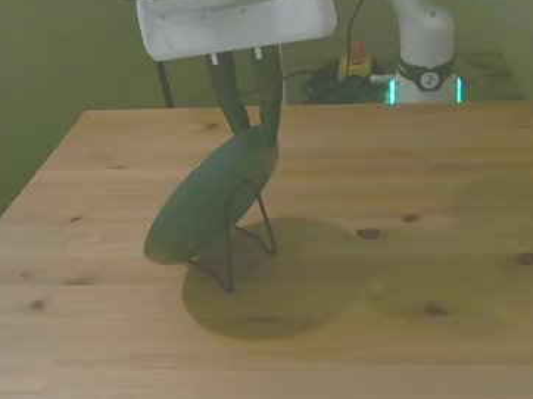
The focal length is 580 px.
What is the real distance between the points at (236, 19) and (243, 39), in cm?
1.8
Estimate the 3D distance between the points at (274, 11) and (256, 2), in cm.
1.9
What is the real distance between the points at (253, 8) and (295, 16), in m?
0.04
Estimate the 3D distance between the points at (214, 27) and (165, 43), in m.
0.06
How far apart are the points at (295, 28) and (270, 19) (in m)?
0.03
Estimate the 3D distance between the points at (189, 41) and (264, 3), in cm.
9.2
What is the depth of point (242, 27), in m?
0.53
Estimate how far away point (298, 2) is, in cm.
50.6
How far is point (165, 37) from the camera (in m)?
0.57
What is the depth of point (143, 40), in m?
0.58
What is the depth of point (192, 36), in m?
0.56
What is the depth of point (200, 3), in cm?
54.5
